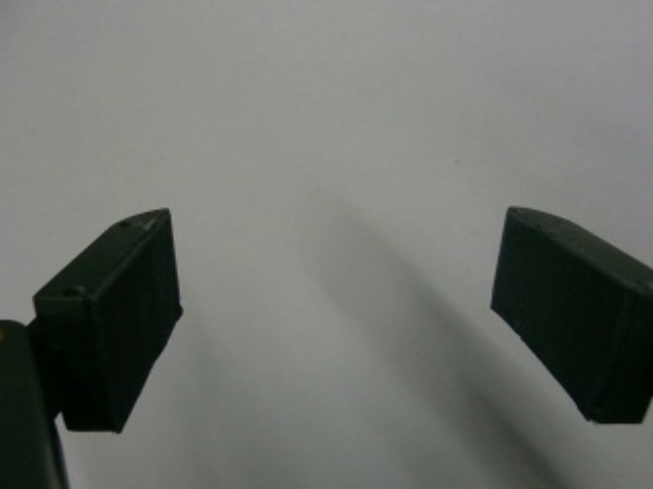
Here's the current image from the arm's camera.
Input: Say which is more distant from the camera: the point at (476, 265) or the point at (572, 29).
Output: the point at (572, 29)
Input: Say which is more distant from the camera: the point at (554, 161) or the point at (298, 111).
Output: the point at (298, 111)
Input: In this picture, how far from the camera is the point at (270, 245)?
Output: 16.2 centimetres
Input: Camera distance of the point at (400, 280)?
Output: 14.5 centimetres
